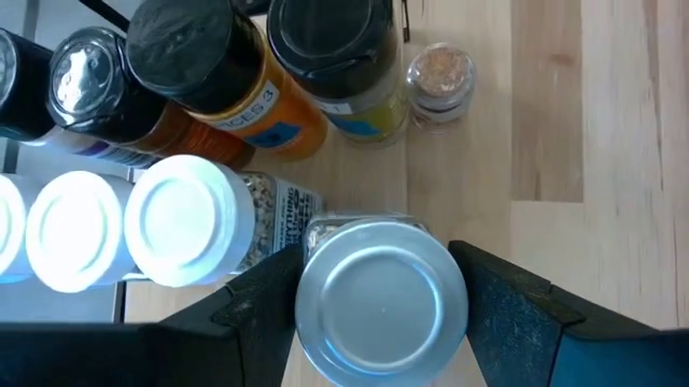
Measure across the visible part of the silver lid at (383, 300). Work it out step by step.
Actual size ≈ 4.4 cm
Edge pixels: (295, 300), (468, 300)
Apparent size = 468 - 295 = 173 px
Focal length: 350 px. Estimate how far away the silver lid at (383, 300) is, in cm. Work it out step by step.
Distance from the camera = focal length * actual size / apparent size = 350 * 4.4 / 173 = 8.9 cm
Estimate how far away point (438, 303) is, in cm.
8.6
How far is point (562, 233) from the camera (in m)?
0.224
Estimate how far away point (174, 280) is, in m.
0.115
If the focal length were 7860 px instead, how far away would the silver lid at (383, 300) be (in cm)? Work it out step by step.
Distance from the camera = focal length * actual size / apparent size = 7860 * 4.4 / 173 = 199.9 cm
